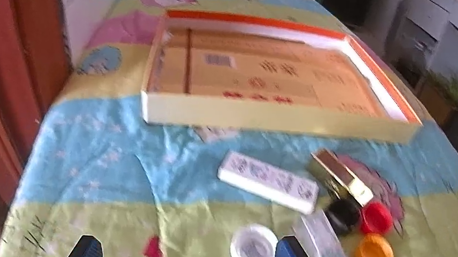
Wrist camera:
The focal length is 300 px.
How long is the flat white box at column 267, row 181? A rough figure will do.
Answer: About 8 cm, I think.
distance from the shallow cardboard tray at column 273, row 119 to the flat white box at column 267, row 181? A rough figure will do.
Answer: About 7 cm.
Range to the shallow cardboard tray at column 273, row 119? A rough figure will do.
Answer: Close to 26 cm.
